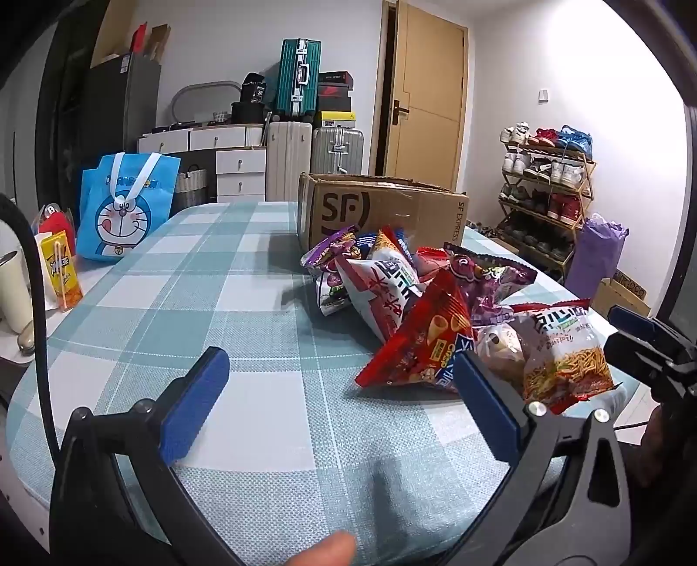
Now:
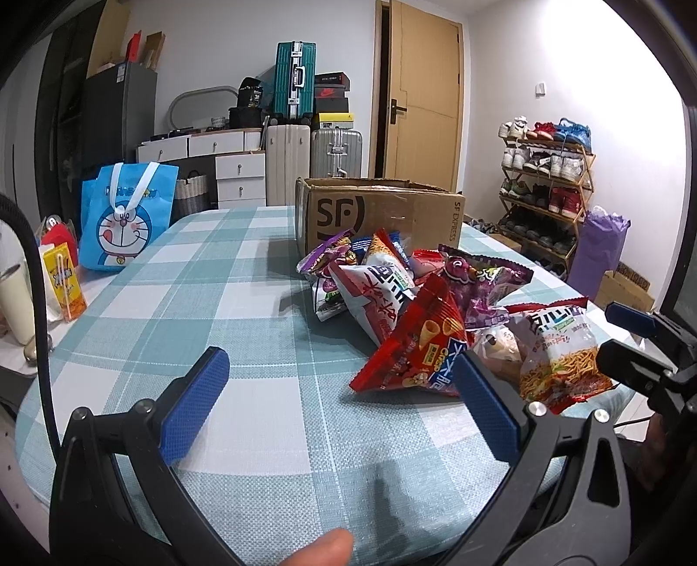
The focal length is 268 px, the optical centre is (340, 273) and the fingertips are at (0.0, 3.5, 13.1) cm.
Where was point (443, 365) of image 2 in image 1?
[450, 362]
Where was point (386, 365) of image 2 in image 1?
[393, 361]
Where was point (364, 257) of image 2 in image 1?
[369, 252]
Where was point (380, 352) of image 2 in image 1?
[387, 347]
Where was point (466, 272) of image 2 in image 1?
[472, 270]
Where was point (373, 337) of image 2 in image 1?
[377, 332]
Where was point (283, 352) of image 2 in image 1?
[286, 346]
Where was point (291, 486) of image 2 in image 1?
[295, 484]
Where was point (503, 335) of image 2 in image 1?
[505, 335]
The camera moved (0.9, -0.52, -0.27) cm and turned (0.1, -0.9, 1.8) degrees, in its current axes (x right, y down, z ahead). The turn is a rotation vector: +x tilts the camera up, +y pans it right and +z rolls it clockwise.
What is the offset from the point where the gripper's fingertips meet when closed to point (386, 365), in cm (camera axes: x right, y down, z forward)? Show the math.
Same point in image 1: (393, 361)
Lens distortion: small
Without the rotation = (393, 361) rotated by (-0.1, 0.9, -1.8) degrees = (400, 360)
Disparity in x = 400 − 386 = 14 px
Pixels from centre = 400 − 340 = 60 px
Depth = (focal length × move right − pixels from centre × move ahead) / disparity = (268 × 0.9 − 60 × (-0.27)) / 14 = (241.2 − (-16.2)) / 14 = 257.4 / 14 = 18.4 cm
Right of the camera ≈ 3.4 cm
Down from the camera ≈ 6.7 cm
Offset = (right, down, depth) − fingertips = (3.4, 6.7, 18.4) − (0.0, 3.5, 13.1) = (3.4, 3.2, 5.3) cm
If I closed now, would that point be between the fingertips? no
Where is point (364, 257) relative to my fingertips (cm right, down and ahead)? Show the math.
Same point in image 1: (369, 252)
Lens distortion: too large to triangulate
Depth by eye ≈ 27.5 cm
Right of the camera = (x − centre x) × depth / focal length = (364 − 340) × 27.5 / 268 = 2.5 cm
Down from the camera = (y − centre y) × depth / focal length = (257 − 273) × 27.5 / 268 = -1.6 cm
Offset = (right, down, depth) − fingertips = (2.5, -1.6, 27.5) − (0.0, 3.5, 13.1) = (2.5, -5.1, 14.4) cm
If I closed now, would that point be between the fingertips? no
